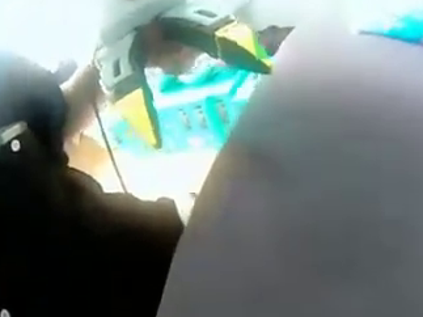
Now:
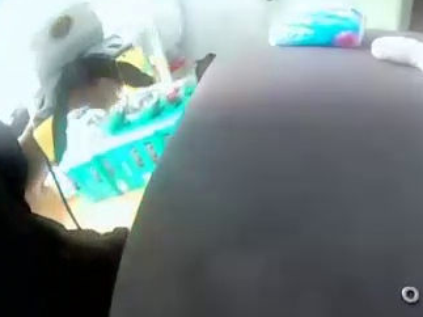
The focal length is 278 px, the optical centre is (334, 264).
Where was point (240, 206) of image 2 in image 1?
[324, 219]
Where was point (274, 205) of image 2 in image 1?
[363, 225]
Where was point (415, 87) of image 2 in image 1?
out of view
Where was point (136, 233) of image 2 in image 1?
[195, 226]
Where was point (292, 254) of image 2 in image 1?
[380, 289]
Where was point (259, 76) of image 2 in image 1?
[342, 64]
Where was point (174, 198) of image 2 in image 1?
[244, 192]
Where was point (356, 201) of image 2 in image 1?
out of view
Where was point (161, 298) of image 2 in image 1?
[223, 311]
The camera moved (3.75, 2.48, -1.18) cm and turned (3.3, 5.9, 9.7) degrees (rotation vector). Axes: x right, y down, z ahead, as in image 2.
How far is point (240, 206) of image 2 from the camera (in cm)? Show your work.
Match in image 1: (324, 219)
Lens distortion: too large to triangulate
Depth by eye ≈ 18.0 cm
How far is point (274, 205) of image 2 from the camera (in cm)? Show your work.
Match in image 1: (363, 225)
Lens distortion: small
Without the rotation = (363, 225) rotated by (-3.3, -5.9, -9.7) degrees = (329, 239)
Disparity in x = 329 − 274 = 55 px
Pixels from centre = 329 − 334 = -5 px
Depth = (focal length × move right − pixels from centre × move ahead) / disparity = (278 × 3.75 − (-5) × (-1.18)) / 55 = (1042.5 − 5.9) / 55 = 1036.6 / 55 = 18.8 cm
